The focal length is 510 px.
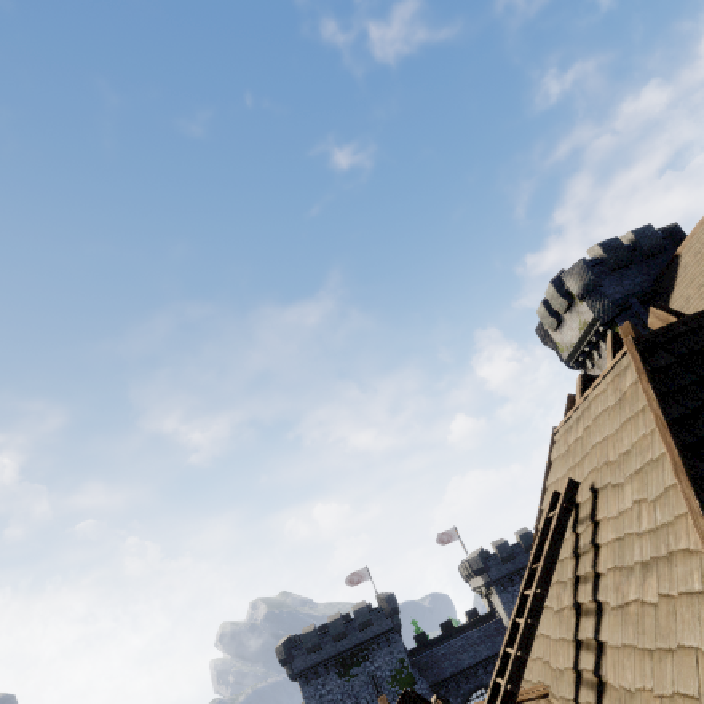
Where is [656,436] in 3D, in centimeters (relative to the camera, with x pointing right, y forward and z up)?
(273, 437, -77)

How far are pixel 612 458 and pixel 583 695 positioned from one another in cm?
245

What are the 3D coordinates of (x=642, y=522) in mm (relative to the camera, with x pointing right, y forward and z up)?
(2602, 4336, -1539)

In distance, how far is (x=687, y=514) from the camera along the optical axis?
144 inches

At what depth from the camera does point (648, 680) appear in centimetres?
375

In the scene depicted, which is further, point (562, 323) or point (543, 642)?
point (562, 323)

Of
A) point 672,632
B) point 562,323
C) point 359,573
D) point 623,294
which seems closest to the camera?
point 672,632

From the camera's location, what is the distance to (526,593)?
19.2 feet

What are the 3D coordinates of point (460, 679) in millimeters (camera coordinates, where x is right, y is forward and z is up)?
(10363, 46374, -31257)

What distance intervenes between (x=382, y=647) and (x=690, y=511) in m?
49.4

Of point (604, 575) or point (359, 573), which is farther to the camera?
point (359, 573)

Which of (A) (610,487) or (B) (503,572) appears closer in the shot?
(A) (610,487)

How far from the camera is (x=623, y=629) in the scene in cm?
434

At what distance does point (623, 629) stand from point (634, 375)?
2.42 meters

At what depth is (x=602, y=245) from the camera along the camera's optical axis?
28.3 meters

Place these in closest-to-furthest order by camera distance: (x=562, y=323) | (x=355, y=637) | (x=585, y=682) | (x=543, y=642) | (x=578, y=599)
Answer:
(x=585, y=682) < (x=578, y=599) < (x=543, y=642) < (x=562, y=323) < (x=355, y=637)

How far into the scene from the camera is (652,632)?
3.83 meters

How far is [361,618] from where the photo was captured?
45888 mm

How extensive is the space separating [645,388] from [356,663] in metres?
49.3

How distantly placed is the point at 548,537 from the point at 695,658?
2.46 m

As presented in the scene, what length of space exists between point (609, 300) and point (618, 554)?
25.4 metres

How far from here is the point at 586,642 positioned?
518cm

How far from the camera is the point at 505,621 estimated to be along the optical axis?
47125 millimetres
